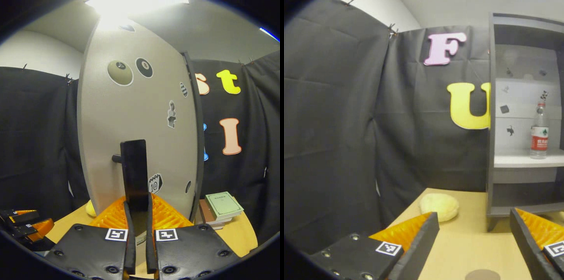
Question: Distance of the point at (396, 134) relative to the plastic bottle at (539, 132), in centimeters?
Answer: 29.7 cm.

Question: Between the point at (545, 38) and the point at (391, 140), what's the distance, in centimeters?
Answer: 38.0 cm.

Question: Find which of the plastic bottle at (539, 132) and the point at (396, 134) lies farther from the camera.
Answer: The point at (396, 134).

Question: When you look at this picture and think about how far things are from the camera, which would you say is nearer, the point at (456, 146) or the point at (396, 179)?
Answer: The point at (456, 146).

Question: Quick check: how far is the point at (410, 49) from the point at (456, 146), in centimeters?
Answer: 29.5 cm.

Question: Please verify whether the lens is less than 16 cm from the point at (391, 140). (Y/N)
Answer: N.

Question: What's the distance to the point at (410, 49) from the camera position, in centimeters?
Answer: 33.9 cm.

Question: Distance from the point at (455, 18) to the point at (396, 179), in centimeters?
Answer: 94.4 cm.

